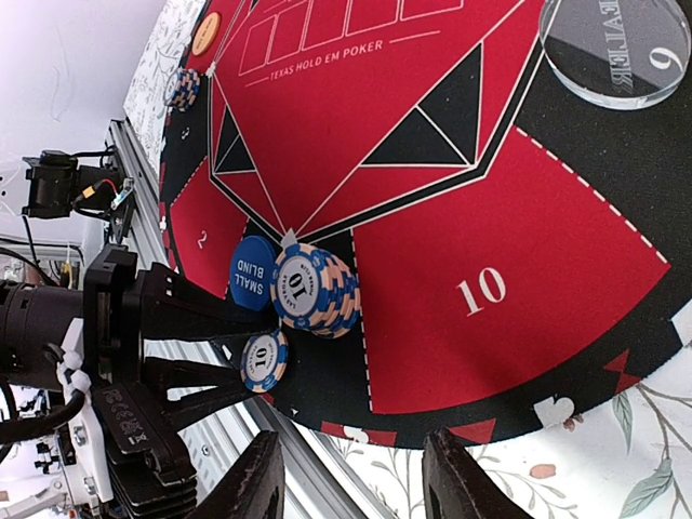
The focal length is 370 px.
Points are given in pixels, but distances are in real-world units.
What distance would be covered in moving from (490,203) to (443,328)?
0.052 meters

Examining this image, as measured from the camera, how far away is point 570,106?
0.363 feet

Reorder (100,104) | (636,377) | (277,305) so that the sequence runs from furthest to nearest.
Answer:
(100,104) > (277,305) > (636,377)

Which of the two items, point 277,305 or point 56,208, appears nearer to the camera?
point 277,305

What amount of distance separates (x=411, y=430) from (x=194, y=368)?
0.138 metres

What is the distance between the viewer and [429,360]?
0.477 feet

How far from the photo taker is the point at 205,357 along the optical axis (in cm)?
26.8

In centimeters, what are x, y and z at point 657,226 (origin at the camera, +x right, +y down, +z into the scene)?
(10.2, -1.0, 9.1)

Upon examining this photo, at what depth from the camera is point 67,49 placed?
0.436 m

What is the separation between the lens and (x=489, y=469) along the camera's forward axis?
0.126 metres

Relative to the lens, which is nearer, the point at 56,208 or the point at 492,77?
the point at 492,77

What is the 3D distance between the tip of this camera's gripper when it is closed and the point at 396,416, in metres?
0.067

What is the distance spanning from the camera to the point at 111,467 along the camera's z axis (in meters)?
0.081

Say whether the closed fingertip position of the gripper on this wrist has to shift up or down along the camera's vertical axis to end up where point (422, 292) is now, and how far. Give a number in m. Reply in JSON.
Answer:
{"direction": "up", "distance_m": 0.038}

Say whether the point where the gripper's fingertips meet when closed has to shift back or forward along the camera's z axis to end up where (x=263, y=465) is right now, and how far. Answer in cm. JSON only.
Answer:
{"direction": "back", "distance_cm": 1.8}

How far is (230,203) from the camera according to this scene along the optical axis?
0.247m

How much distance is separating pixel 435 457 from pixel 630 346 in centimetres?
7.6

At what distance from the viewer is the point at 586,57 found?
101 mm

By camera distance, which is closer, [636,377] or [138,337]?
[636,377]

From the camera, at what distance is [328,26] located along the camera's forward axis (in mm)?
195

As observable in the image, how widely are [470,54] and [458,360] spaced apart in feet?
0.422

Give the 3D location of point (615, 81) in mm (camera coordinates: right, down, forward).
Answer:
(94, -61, 95)

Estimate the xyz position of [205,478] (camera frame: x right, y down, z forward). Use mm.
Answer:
(-125, 195, 268)

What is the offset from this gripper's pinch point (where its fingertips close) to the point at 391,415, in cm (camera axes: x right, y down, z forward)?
(1.9, 1.9, 6.2)

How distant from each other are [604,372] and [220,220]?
0.807 feet

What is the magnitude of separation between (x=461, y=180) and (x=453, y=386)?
8.3 centimetres

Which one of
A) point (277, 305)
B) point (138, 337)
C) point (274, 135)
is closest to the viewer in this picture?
point (138, 337)
